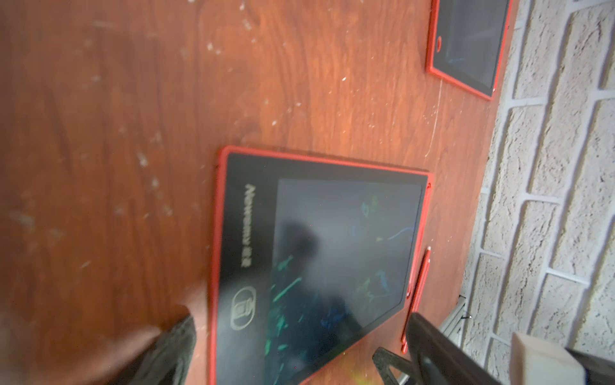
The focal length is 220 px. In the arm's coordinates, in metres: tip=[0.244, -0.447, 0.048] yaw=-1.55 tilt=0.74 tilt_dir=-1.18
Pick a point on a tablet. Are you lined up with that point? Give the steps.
Tablet: pixel (319, 223)
Spot straight below the gripper: (269, 288)
Error right in the picture ≈ 0.036 m
Error up in the picture ≈ 0.026 m
Picture right, in the arm's axes = (cos(yaw), sin(yaw)) = (cos(-1.55), sin(-1.55)) = (0.021, -1.000)
Picture up, in the arm's axes = (-sin(yaw), cos(yaw)) = (1.000, 0.021)
Move = error right · picture right + error up · picture up = 0.036 · (0.021, -1.000) + 0.026 · (1.000, 0.021) = (0.027, -0.035) m
Target = tip + move = (0.244, -0.447) + (0.027, -0.035) = (0.271, -0.482) m
Length of the move = √(0.027² + (-0.035)²) = 0.044 m
Lined up (within 0.02 m)? 0.044 ≥ 0.02, so no
